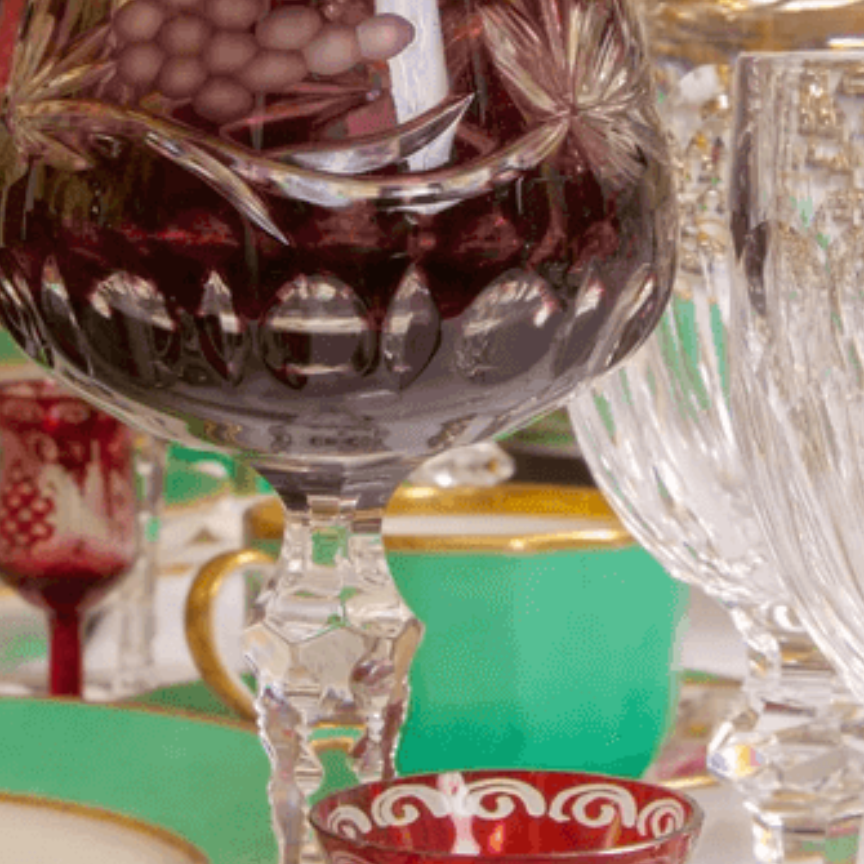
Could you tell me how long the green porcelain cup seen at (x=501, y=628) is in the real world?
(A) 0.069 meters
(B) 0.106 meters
(B) 0.106 meters

